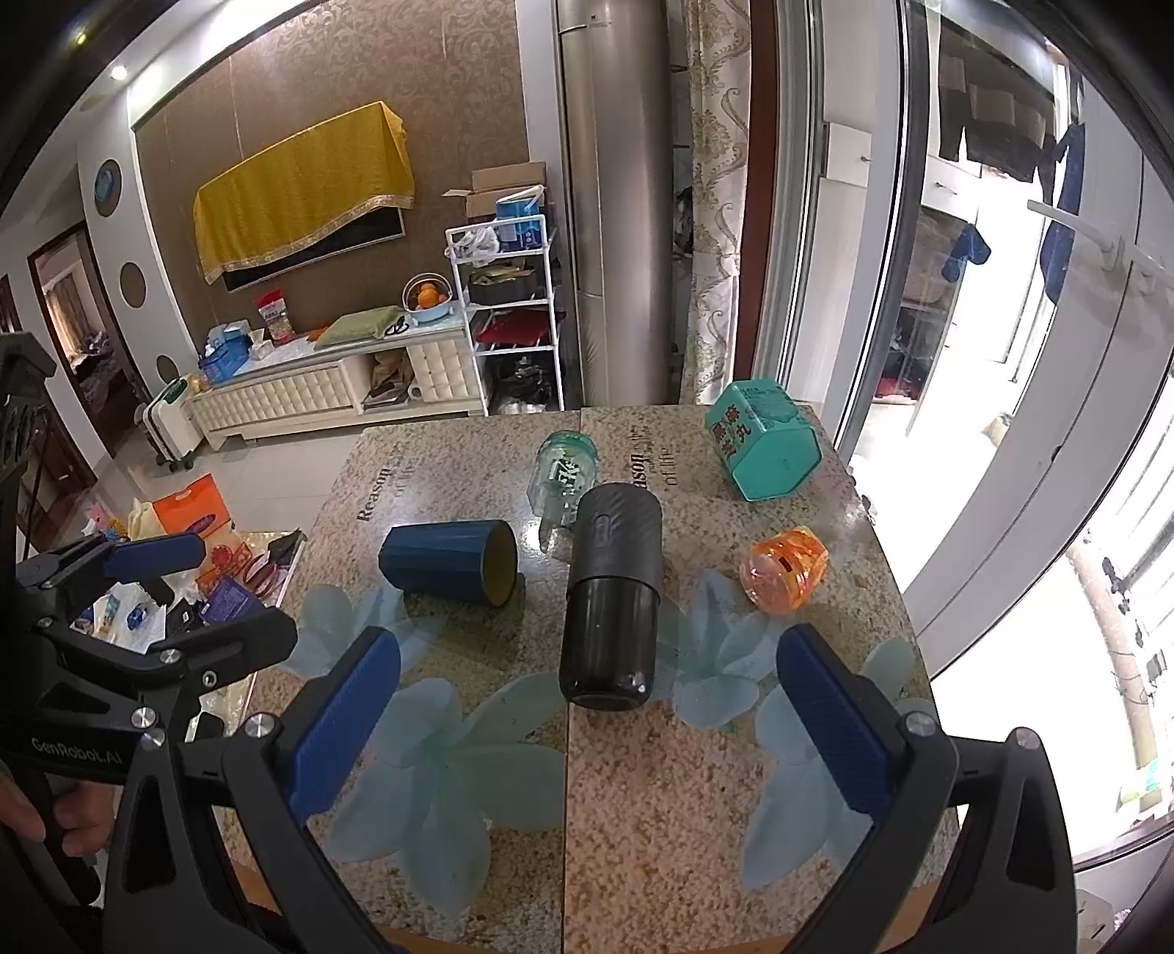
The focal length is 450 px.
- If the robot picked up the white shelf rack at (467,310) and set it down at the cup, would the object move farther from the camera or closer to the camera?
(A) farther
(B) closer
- B
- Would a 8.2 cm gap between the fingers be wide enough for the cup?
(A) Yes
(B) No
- A
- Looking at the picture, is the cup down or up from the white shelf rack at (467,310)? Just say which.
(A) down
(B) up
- A
